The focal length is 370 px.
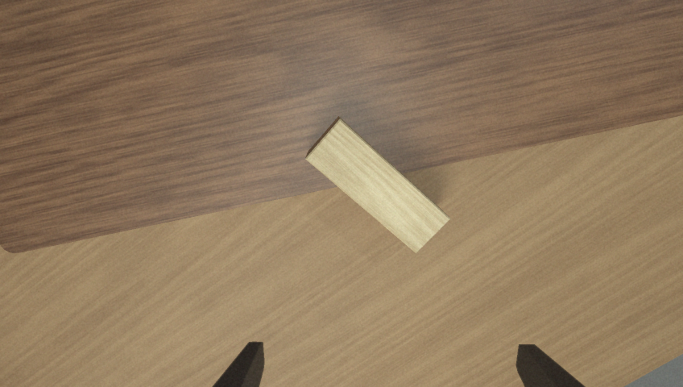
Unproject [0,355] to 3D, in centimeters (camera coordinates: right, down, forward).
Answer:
(-24.8, 11.8, 27.0)

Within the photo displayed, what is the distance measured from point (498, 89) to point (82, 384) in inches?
14.30

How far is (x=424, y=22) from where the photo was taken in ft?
0.723

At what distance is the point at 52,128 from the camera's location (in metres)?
0.229

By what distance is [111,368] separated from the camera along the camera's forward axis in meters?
0.277

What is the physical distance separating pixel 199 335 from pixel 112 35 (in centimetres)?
20.6

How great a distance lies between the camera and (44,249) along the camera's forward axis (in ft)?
0.822

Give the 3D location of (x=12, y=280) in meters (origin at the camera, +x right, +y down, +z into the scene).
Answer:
(-0.227, 0.060, 0.256)

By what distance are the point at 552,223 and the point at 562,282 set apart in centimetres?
4.8

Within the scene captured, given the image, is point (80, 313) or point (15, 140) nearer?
point (15, 140)

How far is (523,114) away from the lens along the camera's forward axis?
0.776 feet

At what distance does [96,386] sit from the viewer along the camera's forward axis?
0.280 meters

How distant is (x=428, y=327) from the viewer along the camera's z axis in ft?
0.907

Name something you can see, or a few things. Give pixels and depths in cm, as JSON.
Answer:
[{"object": "block", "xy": [376, 185], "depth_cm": 21.6}]

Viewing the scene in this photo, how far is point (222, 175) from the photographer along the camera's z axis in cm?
24.0

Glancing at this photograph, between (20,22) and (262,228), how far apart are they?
0.599 feet

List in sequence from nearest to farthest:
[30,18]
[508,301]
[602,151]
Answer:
[30,18], [602,151], [508,301]
